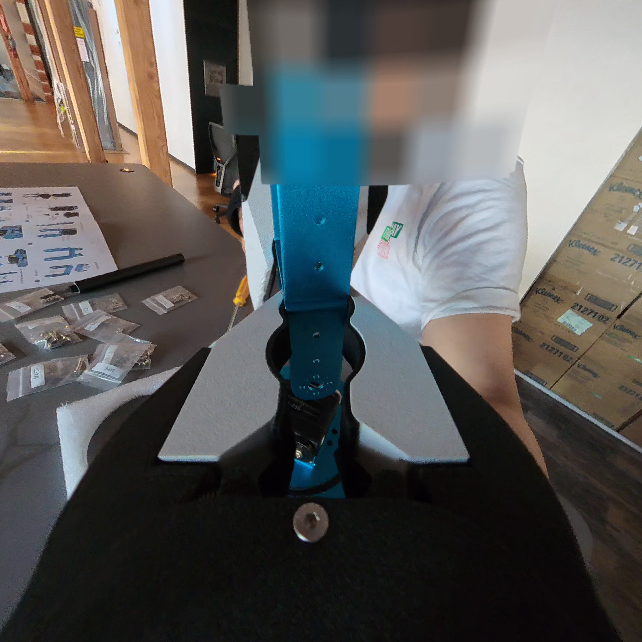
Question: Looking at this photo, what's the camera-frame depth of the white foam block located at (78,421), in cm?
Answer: ~25.3 cm

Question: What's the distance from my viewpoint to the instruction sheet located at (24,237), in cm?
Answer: ~45.8 cm

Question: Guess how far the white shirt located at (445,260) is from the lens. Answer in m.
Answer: ~0.344 m

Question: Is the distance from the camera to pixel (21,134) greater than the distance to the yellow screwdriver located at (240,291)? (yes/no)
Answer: Yes

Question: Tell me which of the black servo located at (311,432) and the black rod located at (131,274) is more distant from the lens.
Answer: The black rod

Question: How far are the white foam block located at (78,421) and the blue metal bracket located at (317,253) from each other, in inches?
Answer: ~10.9 in

